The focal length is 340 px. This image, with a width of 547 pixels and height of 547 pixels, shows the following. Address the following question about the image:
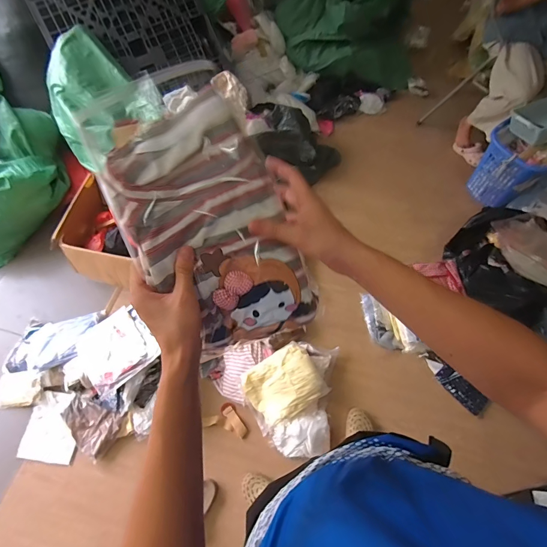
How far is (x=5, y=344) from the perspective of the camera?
1522 mm

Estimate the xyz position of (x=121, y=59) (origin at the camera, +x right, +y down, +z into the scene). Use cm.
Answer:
(-76.7, -107.8, 170.9)

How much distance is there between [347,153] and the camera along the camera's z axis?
197.8cm

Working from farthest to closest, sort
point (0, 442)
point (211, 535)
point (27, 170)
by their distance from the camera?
1. point (27, 170)
2. point (0, 442)
3. point (211, 535)

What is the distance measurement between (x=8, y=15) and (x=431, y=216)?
7.655ft

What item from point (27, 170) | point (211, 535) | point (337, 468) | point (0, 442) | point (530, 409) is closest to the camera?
point (530, 409)

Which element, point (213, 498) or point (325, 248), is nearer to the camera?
point (325, 248)

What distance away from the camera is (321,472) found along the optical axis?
0.465m

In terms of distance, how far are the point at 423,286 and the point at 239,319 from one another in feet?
0.728

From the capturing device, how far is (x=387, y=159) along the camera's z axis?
201.2 cm

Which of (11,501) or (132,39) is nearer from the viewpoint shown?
(11,501)

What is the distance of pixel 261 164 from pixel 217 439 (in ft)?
4.101

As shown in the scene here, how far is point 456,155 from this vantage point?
202.1cm

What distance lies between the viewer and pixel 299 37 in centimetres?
199.6

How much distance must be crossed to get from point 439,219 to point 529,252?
43.3 cm

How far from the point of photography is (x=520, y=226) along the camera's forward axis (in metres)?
1.482

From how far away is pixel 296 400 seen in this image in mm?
1351

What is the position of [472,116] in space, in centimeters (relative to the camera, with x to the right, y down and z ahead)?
(107.9, -85.2, 183.3)

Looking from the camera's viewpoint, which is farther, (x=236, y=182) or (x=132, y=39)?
(x=132, y=39)

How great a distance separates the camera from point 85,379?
1.300 meters

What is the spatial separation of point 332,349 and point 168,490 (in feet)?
4.146

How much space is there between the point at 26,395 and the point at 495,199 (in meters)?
2.349

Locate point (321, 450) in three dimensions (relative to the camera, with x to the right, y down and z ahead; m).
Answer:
(0.186, 0.679, 1.302)
